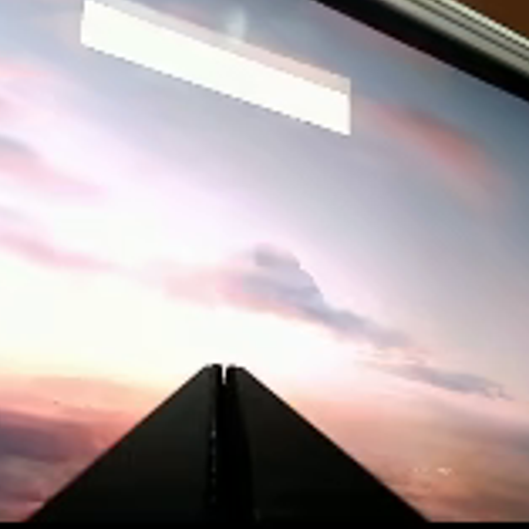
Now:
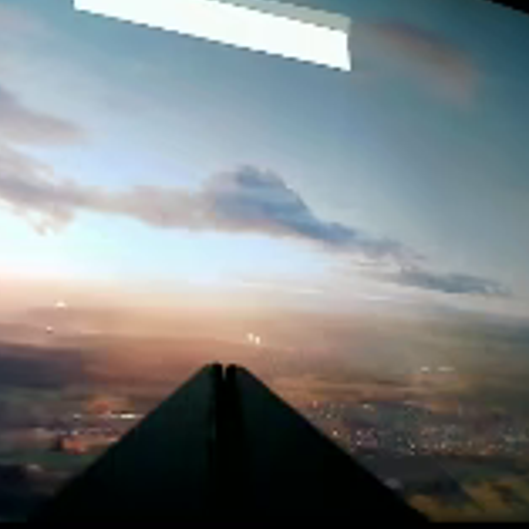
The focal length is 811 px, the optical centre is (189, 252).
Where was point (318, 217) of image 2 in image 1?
[330, 303]
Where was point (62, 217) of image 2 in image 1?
[74, 286]
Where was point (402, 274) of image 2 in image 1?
[408, 368]
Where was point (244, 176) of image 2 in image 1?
[261, 256]
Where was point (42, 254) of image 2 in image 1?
[55, 320]
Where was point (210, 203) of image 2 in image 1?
[225, 281]
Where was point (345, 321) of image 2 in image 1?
[350, 413]
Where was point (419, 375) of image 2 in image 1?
[419, 475]
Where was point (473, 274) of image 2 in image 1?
[477, 374]
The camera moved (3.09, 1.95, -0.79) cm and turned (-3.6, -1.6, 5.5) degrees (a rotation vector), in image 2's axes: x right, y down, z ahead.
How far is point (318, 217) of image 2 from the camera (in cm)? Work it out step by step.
In image 1: (330, 303)
Lens distortion: small
With the camera's turn undone = (330, 303) rotated by (3.6, 1.6, -5.5) degrees = (355, 237)
Disparity in x = 355 - 318 = 37 px
Pixels from centre = 355 - 189 = 166 px
Depth = (focal length · move right - pixels from centre · move ahead) / disparity = (811 · 3.09 - 166 · (-0.79)) / 37 = (2505.99 - (-131.14)) / 37 = 2637.13 / 37 = 71.3 cm
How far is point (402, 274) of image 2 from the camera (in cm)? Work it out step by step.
In image 1: (408, 368)
Lens distortion: small
With the camera's turn undone = (408, 368) rotated by (3.6, 1.6, -5.5) degrees = (439, 295)
Disparity in x = 439 - 402 = 37 px
Pixels from centre = 439 - 189 = 250 px
Depth = (focal length · move right - pixels from centre · move ahead) / disparity = (811 · 3.09 - 250 · (-0.79)) / 37 = (2505.99 - (-197.5)) / 37 = 2703.49 / 37 = 73.1 cm
